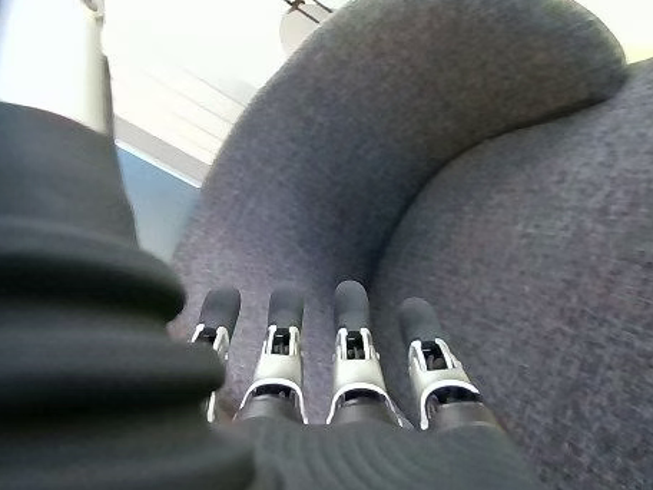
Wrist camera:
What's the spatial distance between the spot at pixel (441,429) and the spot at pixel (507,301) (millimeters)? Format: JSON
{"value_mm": 497}
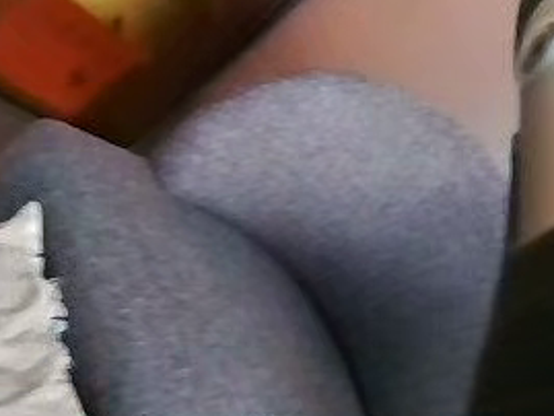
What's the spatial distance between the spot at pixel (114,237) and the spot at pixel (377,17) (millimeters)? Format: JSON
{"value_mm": 967}
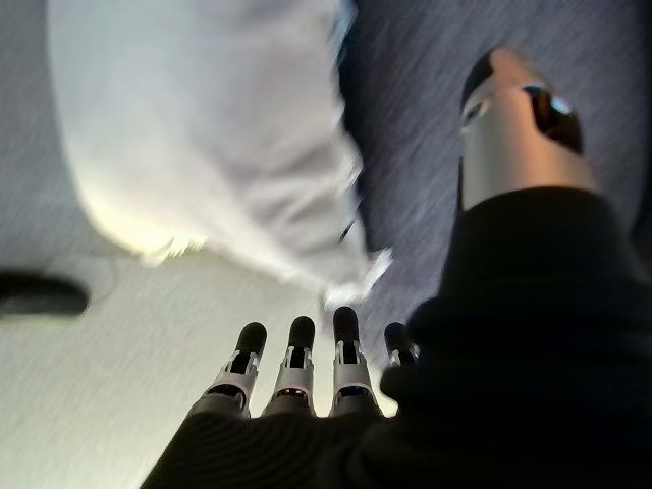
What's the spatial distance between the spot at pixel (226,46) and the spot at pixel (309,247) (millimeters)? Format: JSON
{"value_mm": 136}
